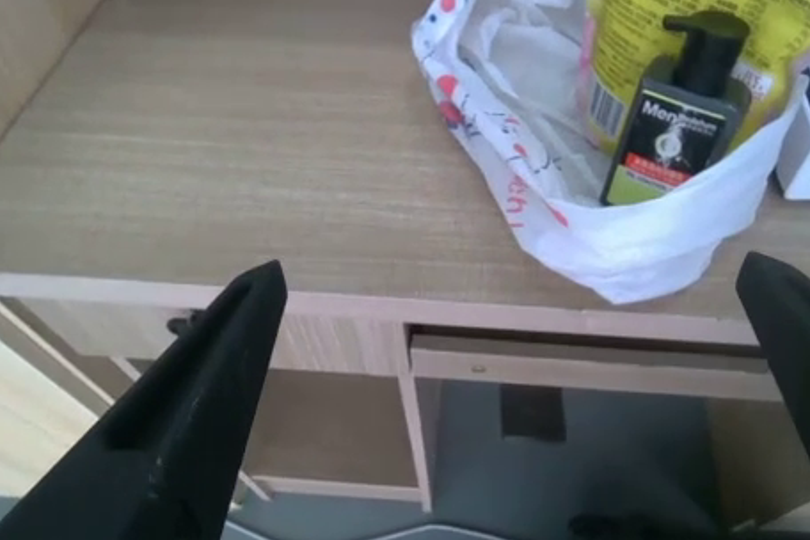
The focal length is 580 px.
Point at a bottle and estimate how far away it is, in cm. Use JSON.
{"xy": [693, 102], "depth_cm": 33.1}
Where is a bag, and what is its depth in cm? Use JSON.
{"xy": [500, 31], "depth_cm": 51.5}
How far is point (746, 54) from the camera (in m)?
0.337
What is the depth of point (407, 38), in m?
0.527
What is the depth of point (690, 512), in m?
1.010
